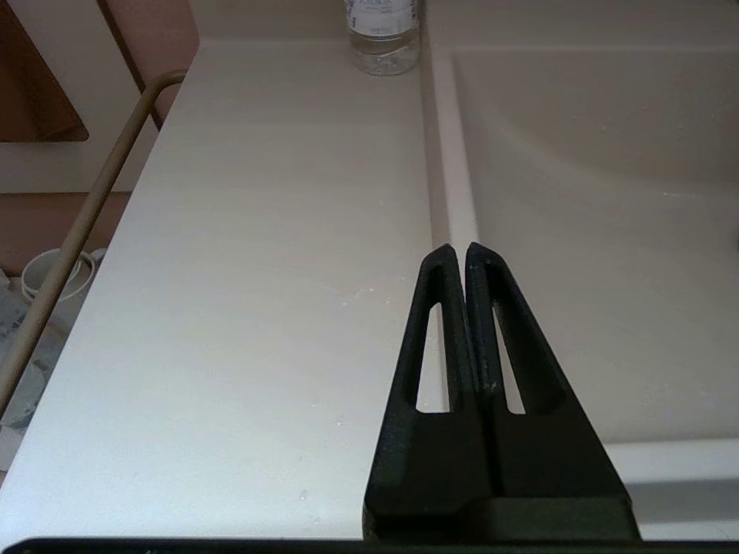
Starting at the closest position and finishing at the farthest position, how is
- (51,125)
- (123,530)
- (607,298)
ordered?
(123,530)
(607,298)
(51,125)

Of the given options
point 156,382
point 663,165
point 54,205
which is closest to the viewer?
point 156,382

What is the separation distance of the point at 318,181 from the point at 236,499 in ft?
0.746

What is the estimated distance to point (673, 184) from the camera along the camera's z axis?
0.432 m

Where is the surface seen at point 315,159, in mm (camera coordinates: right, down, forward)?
(-42, -92, 398)

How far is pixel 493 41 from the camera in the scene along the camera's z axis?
0.389 m

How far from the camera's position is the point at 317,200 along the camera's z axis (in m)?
0.368

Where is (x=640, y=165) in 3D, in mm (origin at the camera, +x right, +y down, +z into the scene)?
(244, -101, 428)

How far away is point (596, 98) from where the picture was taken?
0.398m

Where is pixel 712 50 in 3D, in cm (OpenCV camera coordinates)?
(26.8, -17.8, 36.6)

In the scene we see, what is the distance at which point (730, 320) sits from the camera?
33.9cm

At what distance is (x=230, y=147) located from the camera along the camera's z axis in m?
0.412

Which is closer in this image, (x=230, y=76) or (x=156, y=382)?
(x=156, y=382)

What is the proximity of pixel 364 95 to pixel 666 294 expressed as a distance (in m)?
0.302

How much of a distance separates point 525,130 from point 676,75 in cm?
12.5

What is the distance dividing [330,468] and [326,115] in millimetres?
301

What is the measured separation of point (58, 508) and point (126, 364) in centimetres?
7.7

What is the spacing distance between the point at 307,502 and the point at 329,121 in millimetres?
308

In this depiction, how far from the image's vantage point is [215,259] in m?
0.337

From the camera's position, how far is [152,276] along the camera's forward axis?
0.331m

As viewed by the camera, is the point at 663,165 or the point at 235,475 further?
the point at 663,165

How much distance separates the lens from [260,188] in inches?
14.95

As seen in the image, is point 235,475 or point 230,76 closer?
point 235,475
